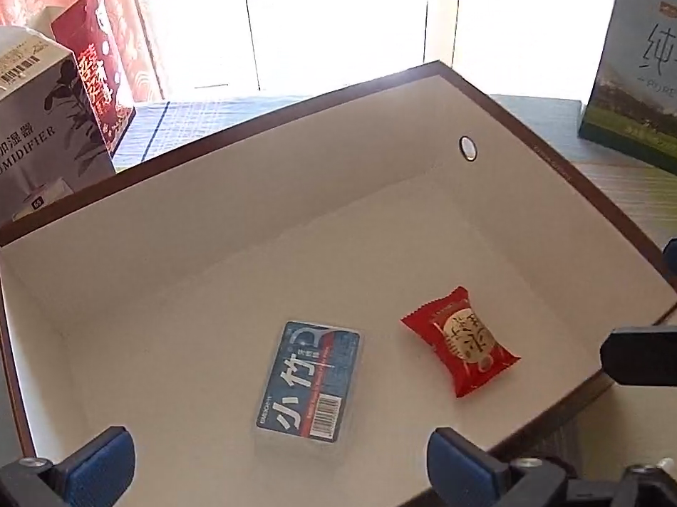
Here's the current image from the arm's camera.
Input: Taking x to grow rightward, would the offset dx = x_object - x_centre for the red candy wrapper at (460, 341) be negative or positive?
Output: positive
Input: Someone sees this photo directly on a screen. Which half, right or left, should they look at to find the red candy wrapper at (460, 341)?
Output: right
